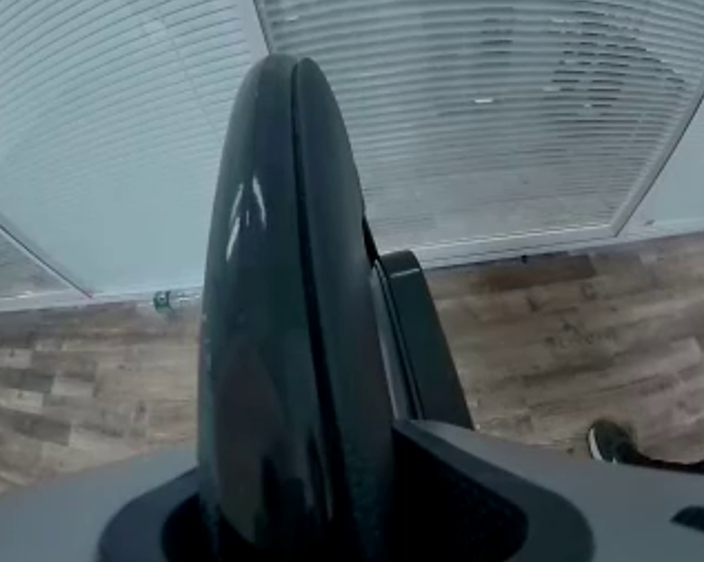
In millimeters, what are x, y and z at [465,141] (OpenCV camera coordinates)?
(286, -350, 779)

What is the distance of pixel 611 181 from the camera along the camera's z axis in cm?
91.1

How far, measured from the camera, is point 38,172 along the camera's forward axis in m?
0.699

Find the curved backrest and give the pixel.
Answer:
[283, 298]

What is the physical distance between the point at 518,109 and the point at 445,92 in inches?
7.87

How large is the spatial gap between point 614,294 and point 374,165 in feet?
3.197

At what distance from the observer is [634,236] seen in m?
1.121

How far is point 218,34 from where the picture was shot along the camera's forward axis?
51.6 centimetres

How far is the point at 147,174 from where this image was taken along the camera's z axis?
77.5 centimetres

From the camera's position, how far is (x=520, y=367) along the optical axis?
0.979m

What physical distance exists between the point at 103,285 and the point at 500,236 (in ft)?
5.136

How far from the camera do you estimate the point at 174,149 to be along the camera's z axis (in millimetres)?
726

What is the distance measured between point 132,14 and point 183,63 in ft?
0.455

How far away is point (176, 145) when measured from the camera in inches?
28.17

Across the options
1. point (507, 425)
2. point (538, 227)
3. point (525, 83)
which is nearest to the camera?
point (525, 83)

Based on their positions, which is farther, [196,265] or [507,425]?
[196,265]

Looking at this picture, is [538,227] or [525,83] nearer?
[525,83]

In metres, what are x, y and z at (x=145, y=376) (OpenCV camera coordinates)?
(-0.759, 0.360, 1.103)
